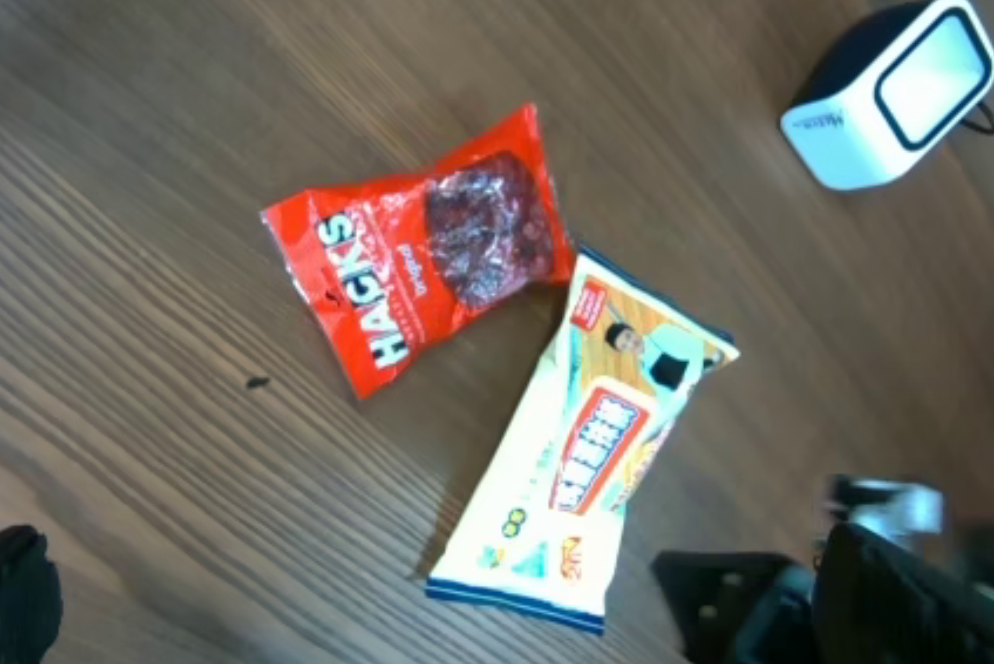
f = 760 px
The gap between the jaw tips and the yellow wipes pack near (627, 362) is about 16in.
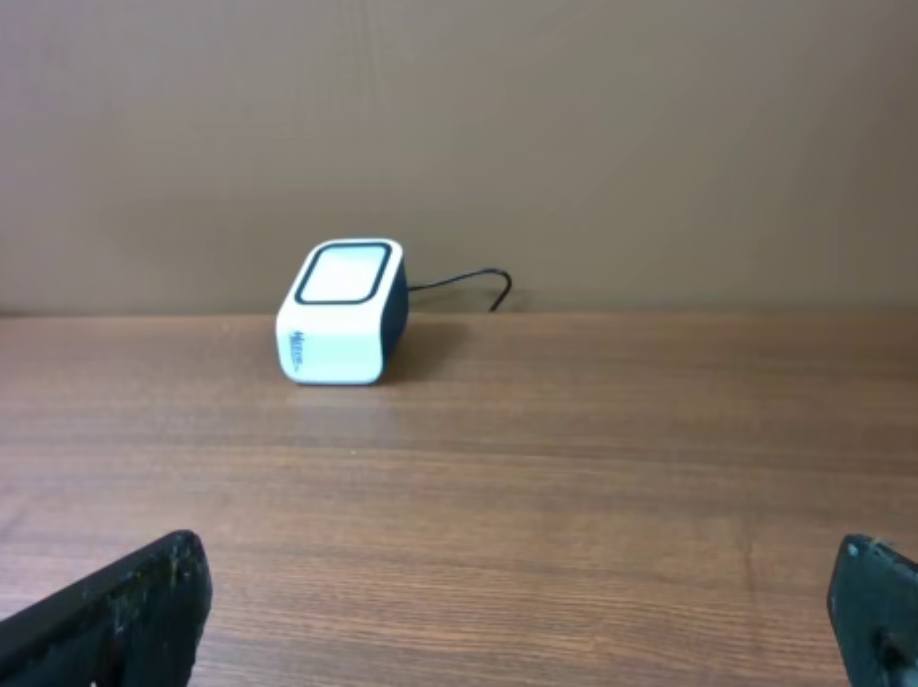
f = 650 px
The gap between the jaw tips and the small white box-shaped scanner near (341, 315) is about 17in.
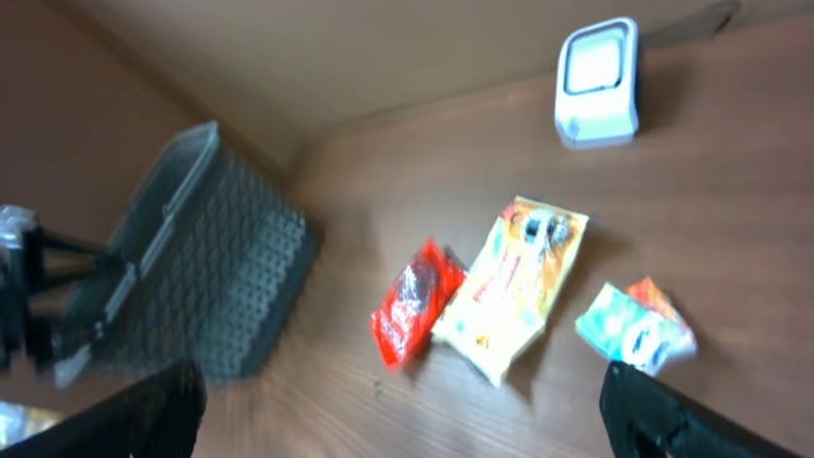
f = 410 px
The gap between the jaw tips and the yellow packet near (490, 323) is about 16in.
